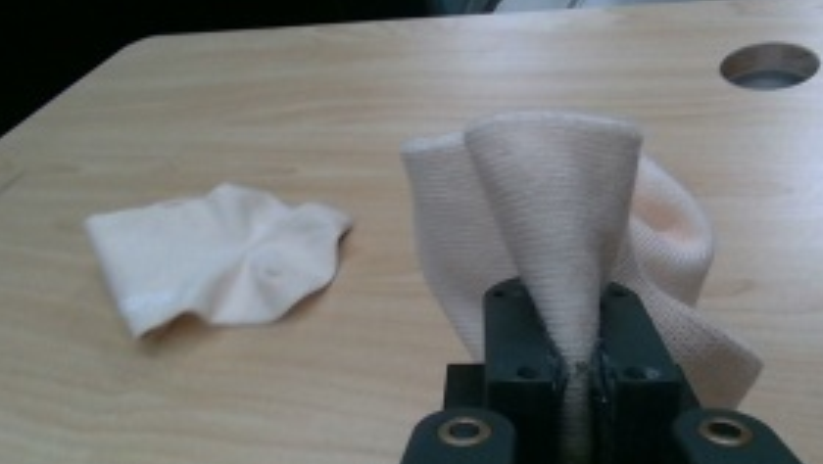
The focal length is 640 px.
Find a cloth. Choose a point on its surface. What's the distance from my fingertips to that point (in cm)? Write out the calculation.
Where the fingertips would meet: pixel (554, 333), depth ≈ 11.2 cm
Cloth: pixel (218, 256), depth ≈ 30.3 cm
Ahead = object depth - fingertip depth = 30.3 - 11.2 = 19.1 cm
Right of the fingertips ≈ -14.4 cm
Down from the fingertips ≈ -2.5 cm
Straight-line distance = √(ahead² + right² + down²) = √(19.1² + (-14.4)² + (-2.5)²) = 24.1 cm
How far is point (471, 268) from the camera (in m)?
0.119
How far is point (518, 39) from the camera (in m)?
0.422
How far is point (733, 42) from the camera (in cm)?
36.4
